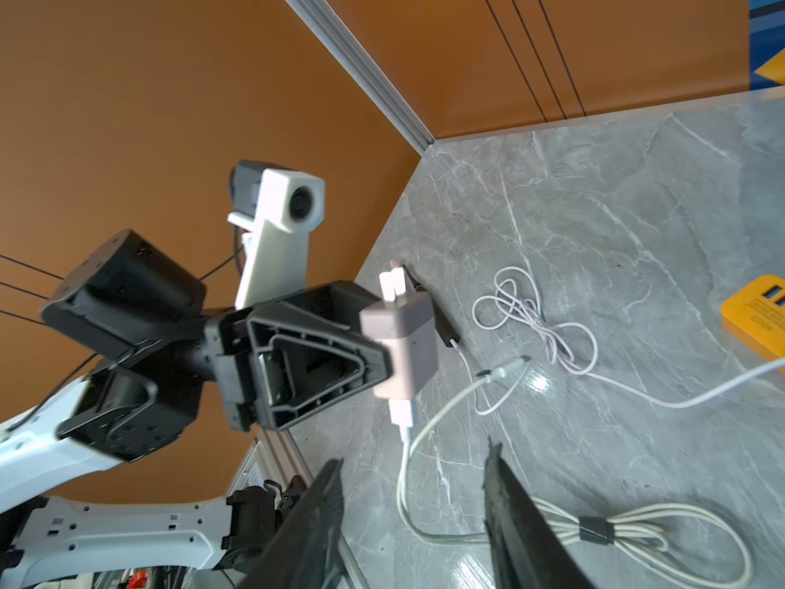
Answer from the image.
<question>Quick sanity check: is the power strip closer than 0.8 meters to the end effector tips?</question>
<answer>Yep.</answer>
